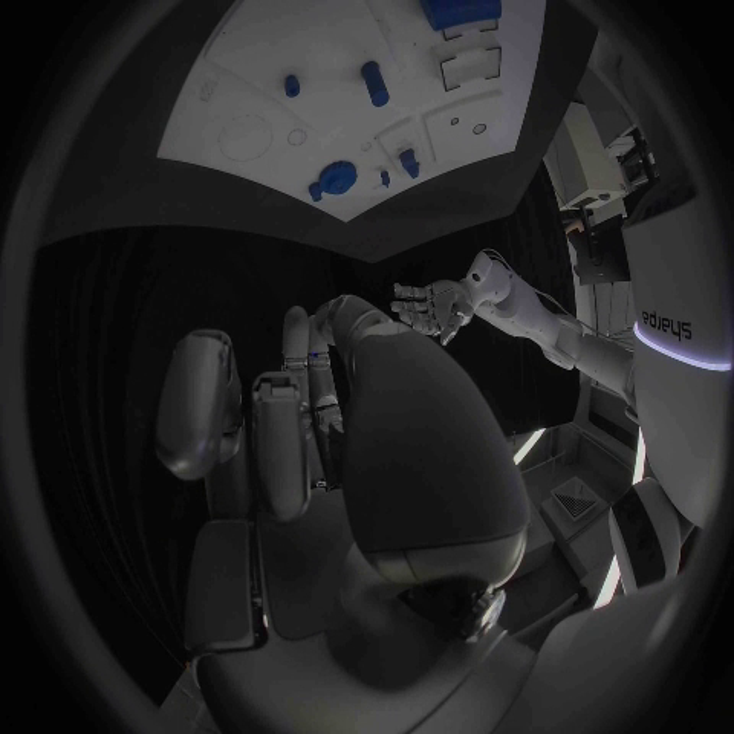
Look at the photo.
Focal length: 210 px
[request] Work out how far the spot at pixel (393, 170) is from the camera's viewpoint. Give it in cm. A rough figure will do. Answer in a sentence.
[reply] The camera is separated from the spot at pixel (393, 170) by 30 cm.
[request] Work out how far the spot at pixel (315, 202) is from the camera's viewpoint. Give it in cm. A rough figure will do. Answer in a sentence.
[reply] The camera is separated from the spot at pixel (315, 202) by 33 cm.
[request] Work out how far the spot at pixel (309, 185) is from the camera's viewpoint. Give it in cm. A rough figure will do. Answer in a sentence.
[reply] The camera is separated from the spot at pixel (309, 185) by 28 cm.
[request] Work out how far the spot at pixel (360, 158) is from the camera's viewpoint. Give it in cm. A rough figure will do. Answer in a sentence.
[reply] The camera is separated from the spot at pixel (360, 158) by 25 cm.
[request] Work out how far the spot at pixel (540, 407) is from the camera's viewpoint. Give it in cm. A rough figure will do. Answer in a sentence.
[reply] The camera is separated from the spot at pixel (540, 407) by 125 cm.
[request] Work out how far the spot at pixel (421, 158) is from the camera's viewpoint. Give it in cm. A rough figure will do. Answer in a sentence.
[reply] The camera is separated from the spot at pixel (421, 158) by 27 cm.
